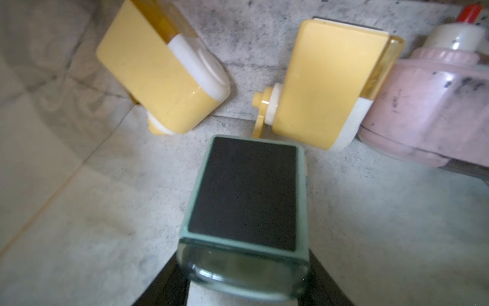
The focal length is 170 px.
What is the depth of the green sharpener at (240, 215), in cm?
6.7
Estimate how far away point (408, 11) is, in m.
0.119
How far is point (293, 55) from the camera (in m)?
0.117
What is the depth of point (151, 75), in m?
0.123
